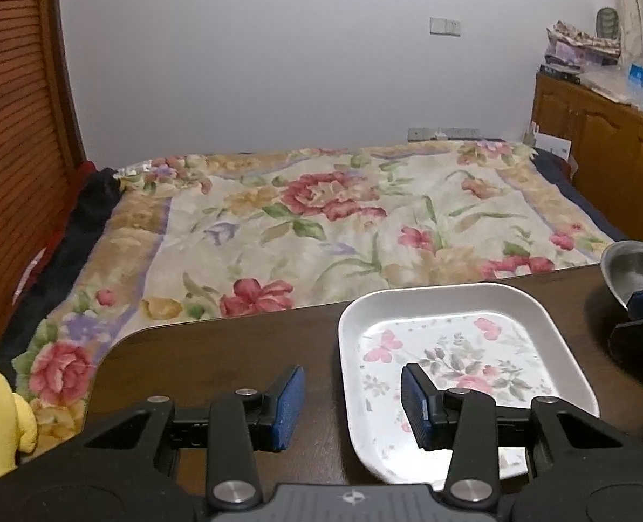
What's the depth of the spot at pixel [471, 96] in this frame (m)? 1.82 metres
What's the depth of the spot at pixel [48, 292] in this frame (m)? 0.62 metres
What's the depth of the spot at pixel [397, 32] in this frame (m)? 1.62 metres
What's the depth of the spot at pixel [627, 41] in this frame (m)? 1.28 metres
What's the depth of the spot at pixel [496, 83] in this frame (m)? 1.78 metres
What's the depth of the spot at pixel [430, 83] in this frame (m)? 1.77 metres
Estimate depth: the spot at pixel [101, 134]. Measure in m. 1.70 metres
How far is the spot at pixel [397, 32] to the spot at pixel [48, 292] (m)? 1.72 metres
